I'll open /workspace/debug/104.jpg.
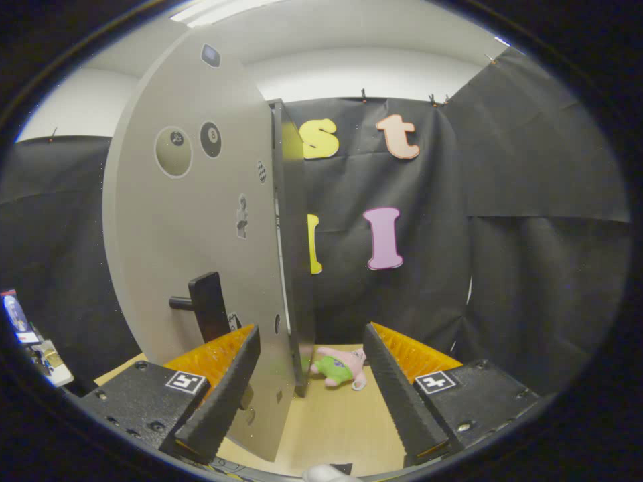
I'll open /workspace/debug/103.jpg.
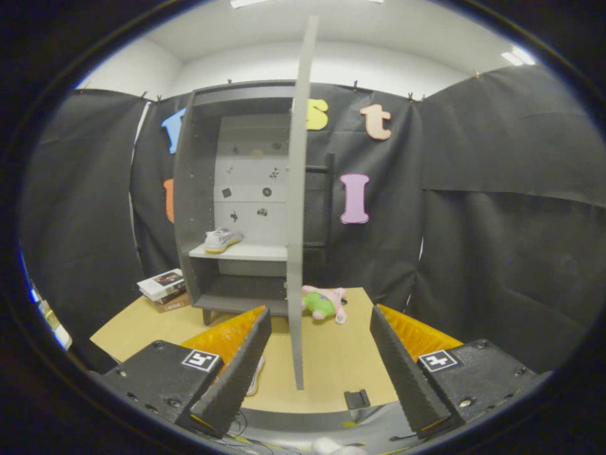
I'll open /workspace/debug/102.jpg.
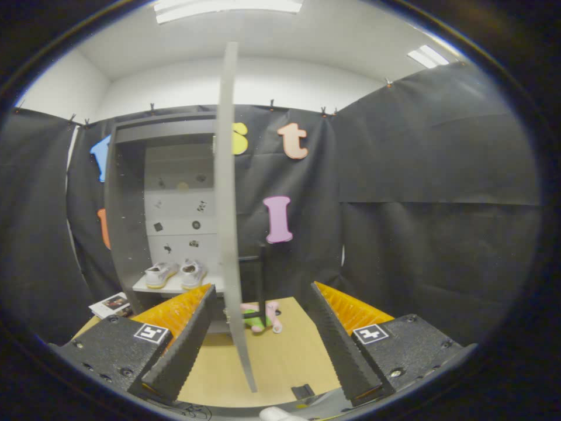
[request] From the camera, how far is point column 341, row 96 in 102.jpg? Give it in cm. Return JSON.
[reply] {"value_cm": 112.9}
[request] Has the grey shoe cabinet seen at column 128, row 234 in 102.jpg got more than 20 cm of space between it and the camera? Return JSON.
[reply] {"value": true}
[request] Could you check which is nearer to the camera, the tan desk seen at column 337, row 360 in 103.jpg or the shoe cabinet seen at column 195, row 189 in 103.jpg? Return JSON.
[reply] {"value": "tan desk"}
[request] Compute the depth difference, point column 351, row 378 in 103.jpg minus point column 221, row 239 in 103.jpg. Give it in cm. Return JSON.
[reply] {"value_cm": -23.2}
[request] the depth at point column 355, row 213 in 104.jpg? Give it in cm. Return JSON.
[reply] {"value_cm": 91.7}
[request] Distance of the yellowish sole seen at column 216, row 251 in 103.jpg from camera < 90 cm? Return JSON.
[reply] {"value": true}
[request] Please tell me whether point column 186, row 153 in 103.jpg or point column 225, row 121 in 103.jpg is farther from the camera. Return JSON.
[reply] {"value": "point column 225, row 121 in 103.jpg"}
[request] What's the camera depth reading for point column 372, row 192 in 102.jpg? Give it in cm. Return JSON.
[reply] {"value_cm": 94.8}
